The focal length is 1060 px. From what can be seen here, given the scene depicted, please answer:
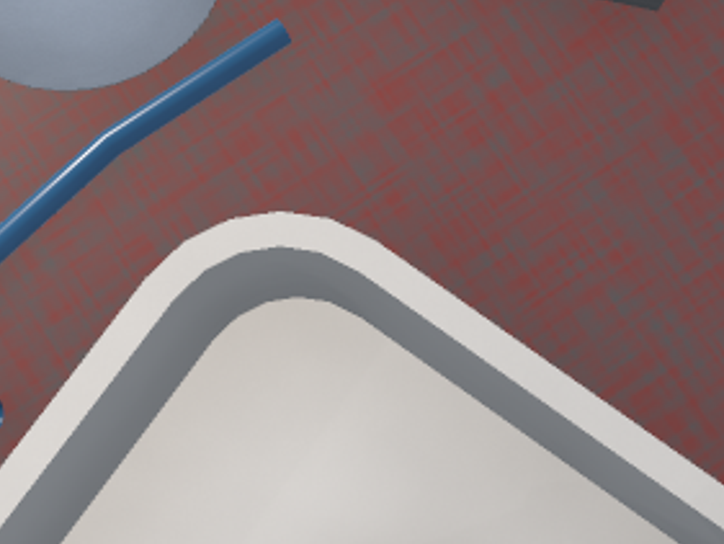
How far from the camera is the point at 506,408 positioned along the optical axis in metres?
0.217

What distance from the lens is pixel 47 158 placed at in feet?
0.815

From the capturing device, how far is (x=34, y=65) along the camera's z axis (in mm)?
233

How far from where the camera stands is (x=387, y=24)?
255mm

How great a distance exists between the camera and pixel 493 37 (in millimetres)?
254

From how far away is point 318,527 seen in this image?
228 mm
